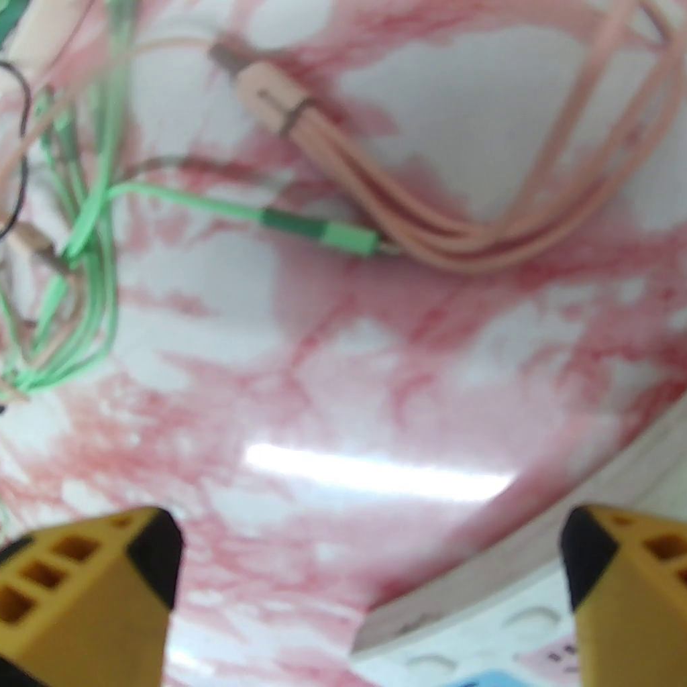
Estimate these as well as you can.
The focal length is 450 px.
- Check whether the power strip at x=663, y=488 sits less than 4 cm away from the jaw tips. (yes/no)
= no
